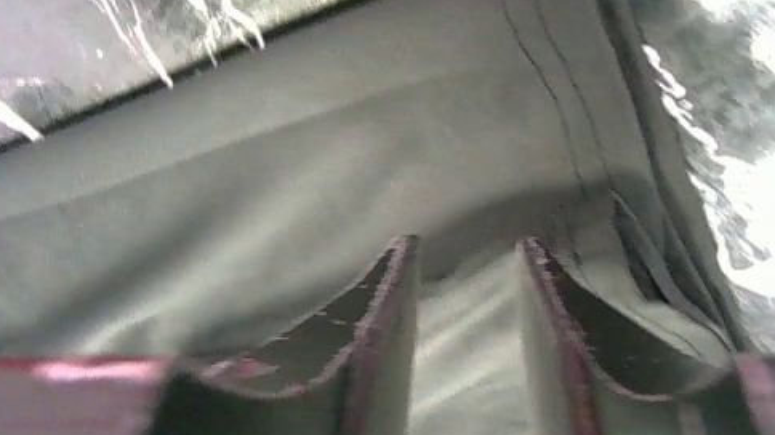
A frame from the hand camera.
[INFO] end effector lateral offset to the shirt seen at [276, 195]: 5.9 cm left.
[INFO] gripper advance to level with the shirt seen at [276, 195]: 3.8 cm.
